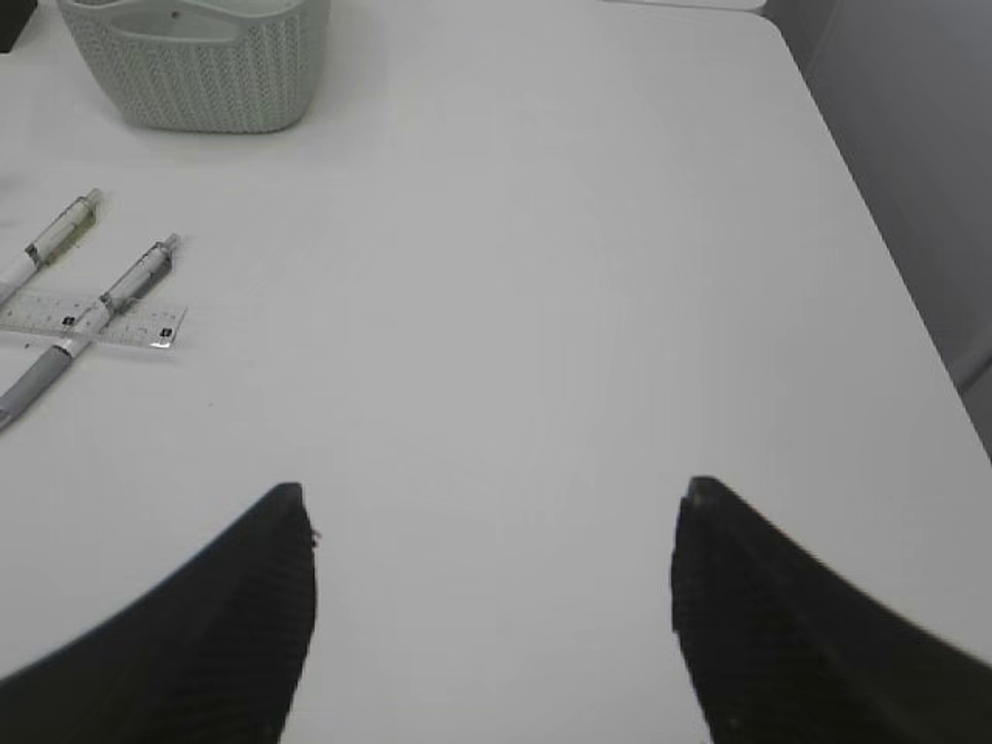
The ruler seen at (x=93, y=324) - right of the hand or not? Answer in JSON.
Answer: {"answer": false}
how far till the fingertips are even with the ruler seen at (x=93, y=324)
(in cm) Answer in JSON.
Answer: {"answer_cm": 27}
